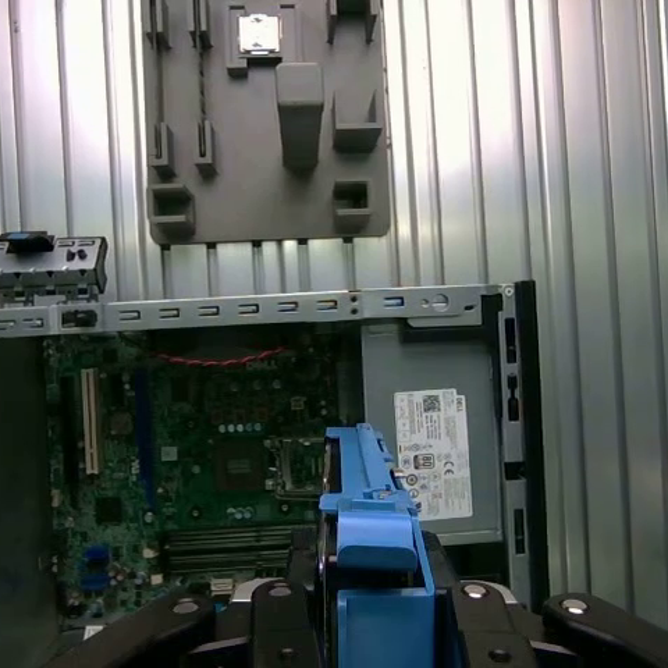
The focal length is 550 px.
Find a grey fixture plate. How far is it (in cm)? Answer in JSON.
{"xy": [265, 127], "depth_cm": 47.3}
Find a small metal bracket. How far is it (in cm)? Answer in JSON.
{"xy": [31, 266], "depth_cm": 34.0}
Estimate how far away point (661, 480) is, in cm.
50.0
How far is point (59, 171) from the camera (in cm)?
47.5
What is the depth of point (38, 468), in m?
0.433
